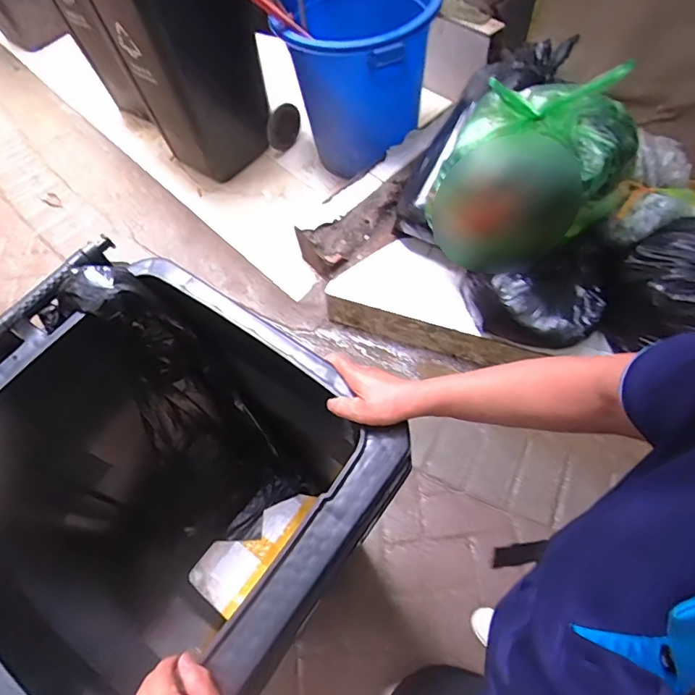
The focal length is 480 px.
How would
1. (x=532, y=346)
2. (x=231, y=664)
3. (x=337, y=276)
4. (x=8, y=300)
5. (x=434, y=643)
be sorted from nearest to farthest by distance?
(x=231, y=664) < (x=434, y=643) < (x=532, y=346) < (x=337, y=276) < (x=8, y=300)

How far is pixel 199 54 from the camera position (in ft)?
4.980

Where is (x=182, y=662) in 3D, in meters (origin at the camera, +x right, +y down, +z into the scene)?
(-0.150, 0.287, 0.439)

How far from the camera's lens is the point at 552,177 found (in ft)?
3.839

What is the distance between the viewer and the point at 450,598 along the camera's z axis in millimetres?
1216

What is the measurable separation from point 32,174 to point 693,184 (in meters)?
2.582

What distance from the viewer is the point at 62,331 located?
66.1cm

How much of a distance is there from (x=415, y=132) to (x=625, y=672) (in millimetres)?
1865

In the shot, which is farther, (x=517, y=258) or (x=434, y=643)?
(x=517, y=258)

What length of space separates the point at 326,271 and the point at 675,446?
1.403 m

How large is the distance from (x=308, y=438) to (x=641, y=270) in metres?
1.006

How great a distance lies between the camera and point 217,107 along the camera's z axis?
5.605 feet

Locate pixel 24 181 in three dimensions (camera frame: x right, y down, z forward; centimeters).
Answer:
(-136.3, -70.1, 203.6)

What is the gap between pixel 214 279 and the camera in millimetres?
1743

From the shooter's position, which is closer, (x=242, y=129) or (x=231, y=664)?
(x=231, y=664)

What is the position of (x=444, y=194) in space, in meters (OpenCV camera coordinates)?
(0.254, -0.400, 1.260)

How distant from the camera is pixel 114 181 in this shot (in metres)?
1.975

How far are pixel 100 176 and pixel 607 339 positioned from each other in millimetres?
1991

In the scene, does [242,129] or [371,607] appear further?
[242,129]

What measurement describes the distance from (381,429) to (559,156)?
3.085ft

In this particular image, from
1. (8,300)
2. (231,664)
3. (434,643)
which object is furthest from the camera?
(8,300)

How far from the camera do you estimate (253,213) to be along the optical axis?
188.7cm

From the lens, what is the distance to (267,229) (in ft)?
6.105
